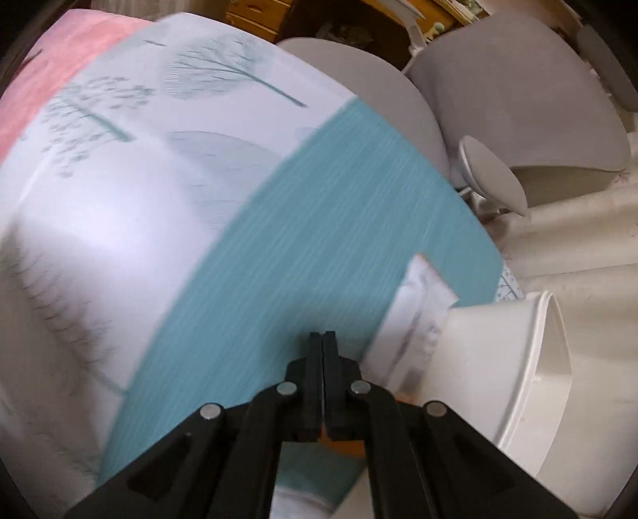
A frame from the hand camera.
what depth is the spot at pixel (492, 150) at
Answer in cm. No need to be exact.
37 cm
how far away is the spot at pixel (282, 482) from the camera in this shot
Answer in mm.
115 mm
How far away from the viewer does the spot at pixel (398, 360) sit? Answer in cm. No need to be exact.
16 cm
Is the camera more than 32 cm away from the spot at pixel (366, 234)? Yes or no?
no
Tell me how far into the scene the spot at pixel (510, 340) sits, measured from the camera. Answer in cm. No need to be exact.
10 cm
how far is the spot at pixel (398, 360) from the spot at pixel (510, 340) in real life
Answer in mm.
83 mm
